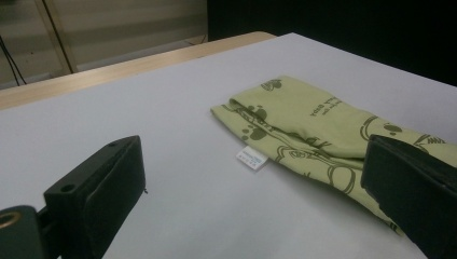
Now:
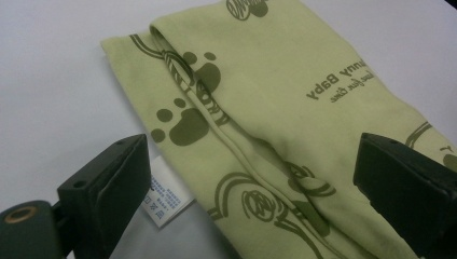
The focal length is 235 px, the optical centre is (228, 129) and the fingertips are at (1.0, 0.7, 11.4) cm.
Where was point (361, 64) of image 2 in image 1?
[334, 98]
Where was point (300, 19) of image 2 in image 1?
[298, 86]
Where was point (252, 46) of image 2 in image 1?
[278, 100]
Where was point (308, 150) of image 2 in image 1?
[315, 132]
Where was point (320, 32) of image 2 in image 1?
[310, 89]
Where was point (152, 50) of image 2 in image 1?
[231, 109]
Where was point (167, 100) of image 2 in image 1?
[244, 126]
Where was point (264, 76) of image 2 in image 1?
[287, 110]
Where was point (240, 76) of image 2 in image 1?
[276, 112]
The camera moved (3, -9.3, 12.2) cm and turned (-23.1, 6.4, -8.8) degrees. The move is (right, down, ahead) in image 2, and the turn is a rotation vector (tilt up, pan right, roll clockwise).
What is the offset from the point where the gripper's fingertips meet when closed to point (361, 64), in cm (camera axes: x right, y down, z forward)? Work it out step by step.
In image 1: (334, 98)
Lens distortion: small
Corrected for the turn = (334, 98) rotated by (23.1, -6.4, 8.8) degrees = (326, 12)
Parallax in y = 12 − 64 = -52 px
Pixels from centre = 12 − 129 = -117 px
Depth = (focal length × move down − pixels from centre × move ahead) ÷ parallax = (235 × (-9.3) − (-117) × 12.2) ÷ (-52) = (-2185.5 − (-1427.4)) ÷ (-52) = -758.1 ÷ (-52) = 14.6 cm
Right of the camera = (x − centre x) × depth ÷ focal length = (361 − 228) × 14.6 ÷ 235 = 8.3 cm
Down from the camera = (y − centre y) × depth ÷ focal length = (64 − 129) × 14.6 ÷ 235 = -4.0 cm
Offset = (right, down, depth) − fingertips = (8.3, -4.0, 14.6) − (1.0, 0.7, 11.4) = (7.3, -4.7, 3.2) cm
Between the fingers? no
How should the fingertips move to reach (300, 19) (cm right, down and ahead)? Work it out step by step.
In image 1: (298, 86)
Lens distortion: small
Corrected for the turn = (298, 86) rotated by (23.1, -6.4, 8.8) degrees = (293, -11)
Parallax in y = -11 − 19 = -30 px
Pixels from centre = -11 − 129 = -140 px
Depth = (focal length × move down − pixels from centre × move ahead) ÷ parallax = (235 × (-9.3) − (-140) × 12.2) ÷ (-30) = (-2185.5 − (-1708)) ÷ (-30) = -477.5 ÷ (-30) = 15.9 cm
Right of the camera = (x − centre x) × depth ÷ focal length = (300 − 228) × 15.9 ÷ 235 = 4.9 cm
Down from the camera = (y − centre y) × depth ÷ focal length = (19 − 129) × 15.9 ÷ 235 = -7.4 cm
Offset = (right, down, depth) − fingertips = (4.9, -7.4, 15.9) − (1.0, 0.7, 11.4) = (3.9, -8.1, 4.5) cm
Between the fingers? no
